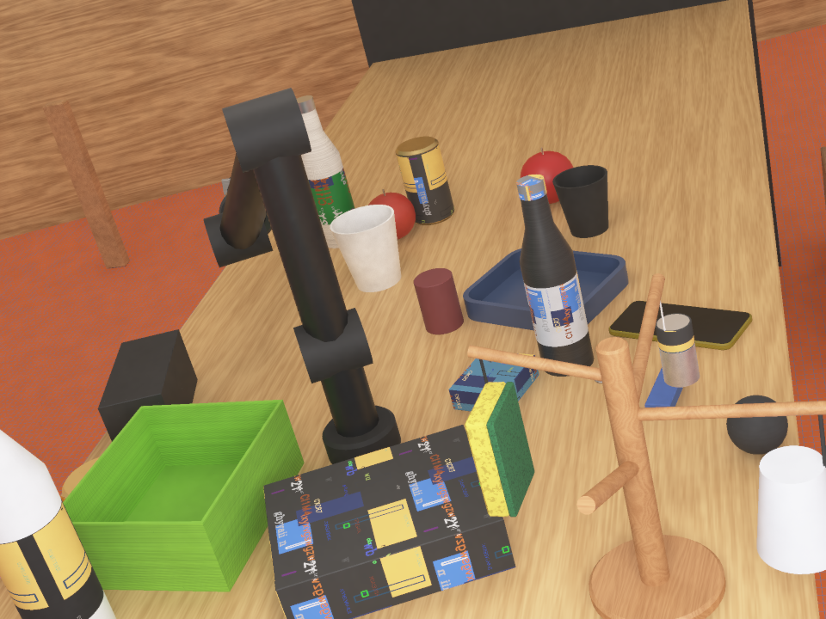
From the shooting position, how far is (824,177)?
8.722 ft

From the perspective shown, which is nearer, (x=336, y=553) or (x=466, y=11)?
(x=336, y=553)

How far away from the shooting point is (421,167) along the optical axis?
1782mm

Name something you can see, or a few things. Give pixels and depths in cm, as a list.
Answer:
- sponge (500, 449): 93.5 cm
- cylinder (438, 301): 149.3 cm

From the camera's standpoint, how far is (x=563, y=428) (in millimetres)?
1271

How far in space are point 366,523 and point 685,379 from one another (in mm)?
323

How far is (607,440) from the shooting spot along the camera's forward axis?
1233mm

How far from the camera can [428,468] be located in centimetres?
116.6

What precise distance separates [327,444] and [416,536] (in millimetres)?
244

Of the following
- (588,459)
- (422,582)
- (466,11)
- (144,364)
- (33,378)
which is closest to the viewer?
(422,582)

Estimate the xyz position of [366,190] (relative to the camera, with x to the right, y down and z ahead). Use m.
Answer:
(-0.078, -0.201, 2.024)

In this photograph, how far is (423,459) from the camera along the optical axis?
118.0cm

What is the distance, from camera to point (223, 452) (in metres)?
1.354

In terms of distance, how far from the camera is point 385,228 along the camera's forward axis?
5.336ft

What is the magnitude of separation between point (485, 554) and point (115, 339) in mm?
2373

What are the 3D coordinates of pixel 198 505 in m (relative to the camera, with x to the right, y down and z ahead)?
(-0.233, 0.213, 1.301)

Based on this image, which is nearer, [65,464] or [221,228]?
[221,228]

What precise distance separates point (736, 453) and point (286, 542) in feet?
1.443
